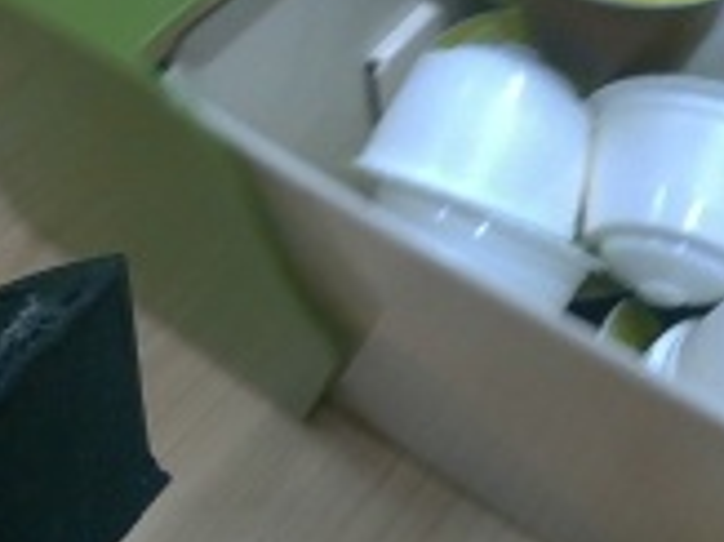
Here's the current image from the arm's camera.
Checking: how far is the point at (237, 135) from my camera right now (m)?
Approximately 0.158 m.
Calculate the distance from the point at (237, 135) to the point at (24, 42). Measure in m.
Approximately 0.050 m.
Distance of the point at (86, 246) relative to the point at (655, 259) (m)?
Approximately 0.159 m.
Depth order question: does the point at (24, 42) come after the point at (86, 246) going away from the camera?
No.
